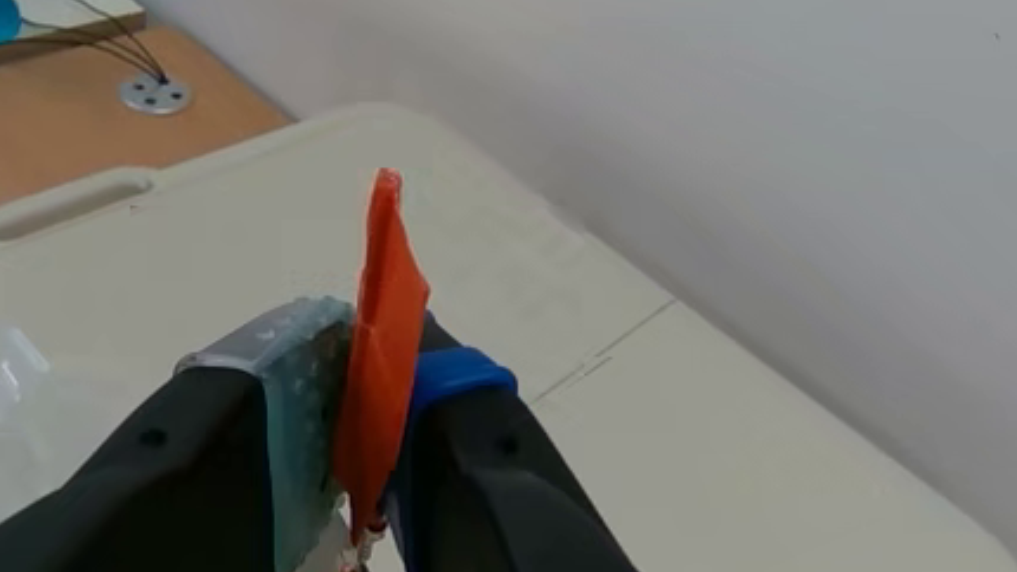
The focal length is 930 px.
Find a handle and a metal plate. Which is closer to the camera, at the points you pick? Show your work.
Handle: pixel (88, 195), depth ≈ 57.4 cm
Metal plate: pixel (145, 95), depth ≈ 102.1 cm
Comparison: 57.4 < 102.1
Closer to the camera: handle
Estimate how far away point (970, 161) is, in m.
0.58
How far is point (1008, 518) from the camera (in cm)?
66.6
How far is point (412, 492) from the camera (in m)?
0.11
